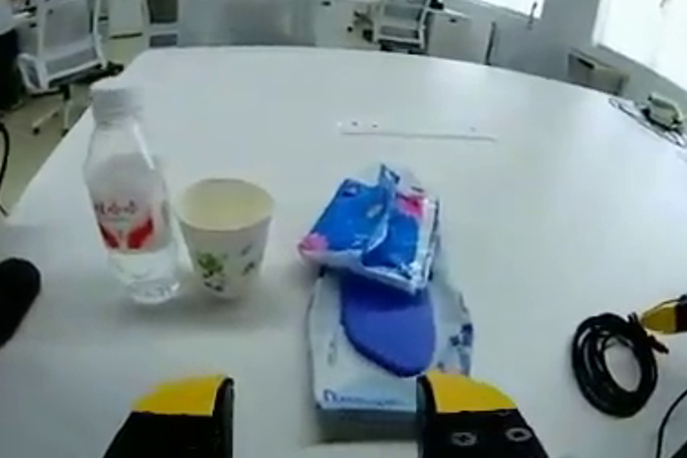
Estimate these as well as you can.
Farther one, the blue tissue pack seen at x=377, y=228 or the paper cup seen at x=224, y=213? the blue tissue pack
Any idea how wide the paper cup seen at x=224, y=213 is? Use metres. about 0.060 metres
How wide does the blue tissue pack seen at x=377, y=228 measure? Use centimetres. about 10.9 centimetres
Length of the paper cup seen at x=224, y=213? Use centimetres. about 8.9 centimetres
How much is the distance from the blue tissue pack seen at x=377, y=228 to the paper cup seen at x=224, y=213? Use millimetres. about 127 millimetres
